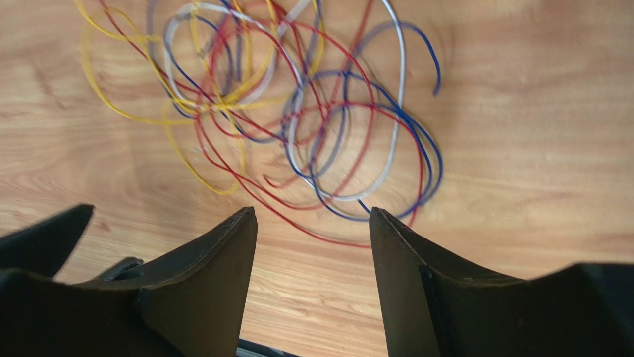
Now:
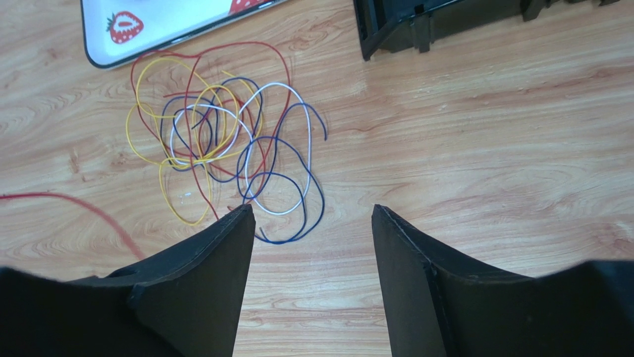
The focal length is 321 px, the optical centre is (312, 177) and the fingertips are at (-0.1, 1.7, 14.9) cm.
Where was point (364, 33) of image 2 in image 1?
out of view
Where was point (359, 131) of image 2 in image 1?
[502, 91]
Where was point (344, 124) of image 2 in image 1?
[475, 74]
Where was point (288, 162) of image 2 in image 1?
[360, 127]
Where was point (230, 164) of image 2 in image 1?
[264, 116]
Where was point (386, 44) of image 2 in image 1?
out of view
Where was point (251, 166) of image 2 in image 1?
[300, 125]
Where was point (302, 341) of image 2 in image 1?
[355, 343]
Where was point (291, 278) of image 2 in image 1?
[348, 280]
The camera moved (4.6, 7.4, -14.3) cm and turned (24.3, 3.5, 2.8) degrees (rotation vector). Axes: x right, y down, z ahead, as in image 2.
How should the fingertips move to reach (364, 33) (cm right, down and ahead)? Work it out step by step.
Same point in image 1: out of view, so can't triangulate
Depth by eye ≈ 30.7 cm
Right of the camera = (x - centre x) * depth / focal length = (364 - 312) * 30.7 / 321 = 5.0 cm
Down from the camera = (y - centre y) * depth / focal length = (33 - 177) * 30.7 / 321 = -13.8 cm
Offset = (right, down, depth) - fingertips = (5.0, -13.8, 30.7) - (-0.1, 1.7, 14.9) = (5.1, -15.5, 15.8) cm
Between the fingers? no
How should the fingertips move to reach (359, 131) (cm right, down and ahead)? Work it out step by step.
Same point in image 1: (502, 91)
Lens distortion: small
Without the rotation = (502, 91) rotated by (-24.3, -3.5, -2.8) degrees = (471, 222)
Shift in x = 471 - 359 = 112 px
Pixels from centre = 471 - 312 = 159 px
Depth = (focal length * move right - pixels from centre * move ahead) / shift = (321 * 4.6 - 159 * (-14.3)) / 112 = (1476.6 - (-2273.7)) / 112 = 3750.3 / 112 = 33.5 cm
Right of the camera = (x - centre x) * depth / focal length = (359 - 312) * 33.5 / 321 = 4.9 cm
Down from the camera = (y - centre y) * depth / focal length = (131 - 177) * 33.5 / 321 = -4.8 cm
Offset = (right, down, depth) - fingertips = (4.9, -4.8, 33.5) - (-0.1, 1.7, 14.9) = (5.0, -6.5, 18.6) cm
Between the fingers? no
